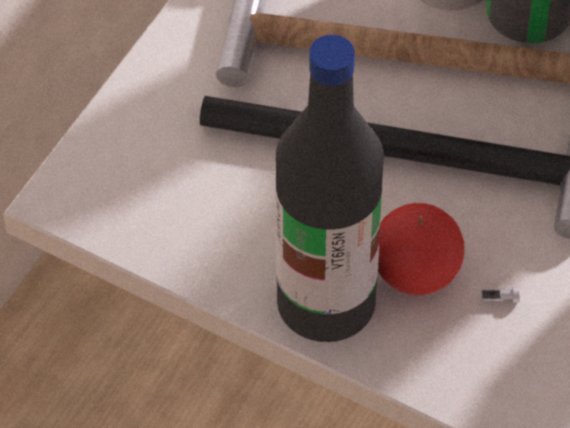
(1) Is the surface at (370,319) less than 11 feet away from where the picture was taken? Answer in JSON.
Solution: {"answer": true}
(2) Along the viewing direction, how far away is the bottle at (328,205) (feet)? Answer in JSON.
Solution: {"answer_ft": 5.2}
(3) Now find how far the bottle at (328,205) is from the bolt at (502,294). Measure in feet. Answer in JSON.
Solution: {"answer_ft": 0.7}
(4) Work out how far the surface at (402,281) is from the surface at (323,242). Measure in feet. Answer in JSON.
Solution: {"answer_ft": 0.4}
